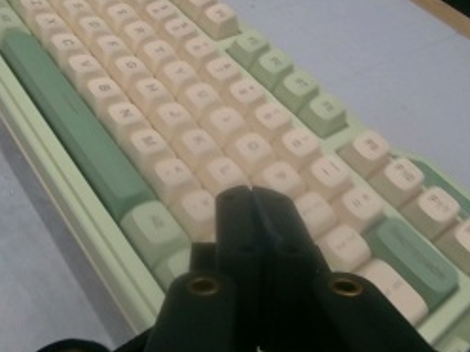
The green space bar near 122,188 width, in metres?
0.017 metres
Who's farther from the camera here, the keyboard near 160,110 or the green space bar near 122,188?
the keyboard
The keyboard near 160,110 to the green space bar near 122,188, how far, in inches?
1.8 inches
